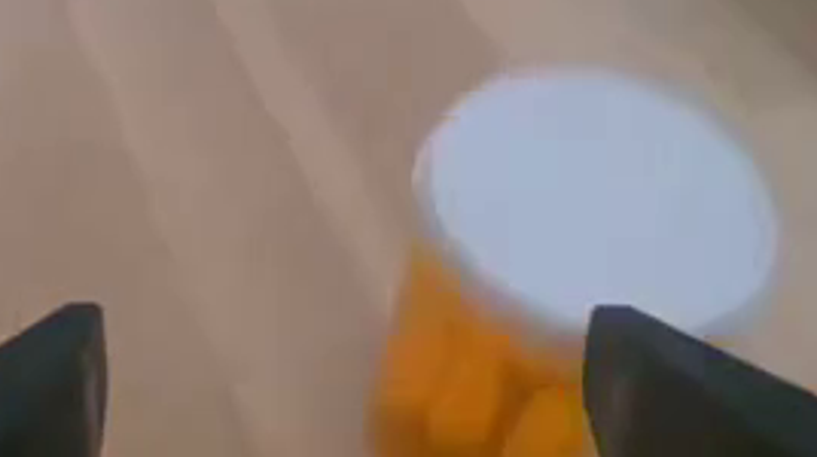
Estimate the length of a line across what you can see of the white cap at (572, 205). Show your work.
Real span ~ 4.8 cm
Edges: (419, 205), (772, 205)
Apparent span = 772 - 419 = 353 px
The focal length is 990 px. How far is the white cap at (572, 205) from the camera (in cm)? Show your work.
Depth = focal length * real span / apparent span = 990 * 4.8 / 353 = 13.5 cm
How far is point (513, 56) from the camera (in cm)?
25.0
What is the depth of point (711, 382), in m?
0.084
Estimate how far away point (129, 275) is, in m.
0.201
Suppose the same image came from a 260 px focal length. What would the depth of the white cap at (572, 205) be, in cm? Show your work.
Depth = focal length * real span / apparent span = 260 * 4.8 / 353 = 3.5 cm
